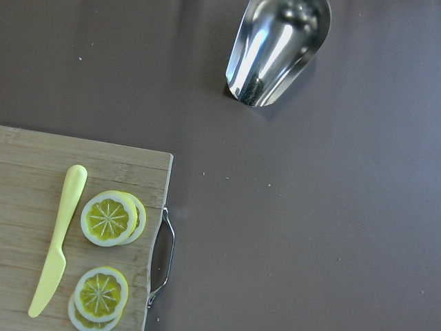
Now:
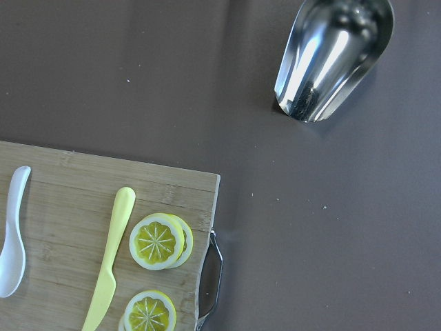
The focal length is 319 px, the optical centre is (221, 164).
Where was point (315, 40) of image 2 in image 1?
[263, 32]
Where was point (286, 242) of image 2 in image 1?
[235, 217]
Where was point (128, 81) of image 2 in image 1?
[80, 58]
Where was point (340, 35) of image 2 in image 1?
[285, 29]
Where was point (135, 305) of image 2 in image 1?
[86, 282]
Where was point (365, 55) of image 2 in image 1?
[306, 48]
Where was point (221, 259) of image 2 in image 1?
[173, 235]
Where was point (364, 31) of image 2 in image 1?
[306, 26]
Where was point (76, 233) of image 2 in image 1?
[23, 212]
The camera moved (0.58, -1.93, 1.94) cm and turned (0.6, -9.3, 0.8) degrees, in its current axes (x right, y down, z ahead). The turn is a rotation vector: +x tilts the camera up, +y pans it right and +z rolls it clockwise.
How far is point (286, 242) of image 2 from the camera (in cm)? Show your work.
Same point in image 1: (235, 217)
Lens distortion: small
Without the rotation = (235, 217) rotated by (-0.6, 9.3, -0.8) degrees = (289, 221)
Shift in y = 221 - 242 = -21 px
Pixels from centre = 221 - 164 = 57 px
Depth = (focal length · move down - pixels from centre · move ahead) / shift = (319 · (-1.93) - 57 · 1.94) / (-21) = (-615.67 - 110.58) / (-21) = -726.25 / (-21) = 34.6 cm
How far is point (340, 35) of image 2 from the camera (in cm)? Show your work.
Same point in image 1: (285, 29)
Lens distortion: small
Without the rotation = (285, 29) rotated by (-0.6, 9.3, -0.8) degrees = (339, 25)
Shift in y = 25 - 35 = -10 px
Pixels from centre = 25 - 164 = -139 px
Depth = (focal length · move down - pixels from centre · move ahead) / shift = (319 · (-1.93) - (-139) · 1.94) / (-10) = (-615.67 - (-269.66)) / (-10) = -346.01 / (-10) = 34.6 cm
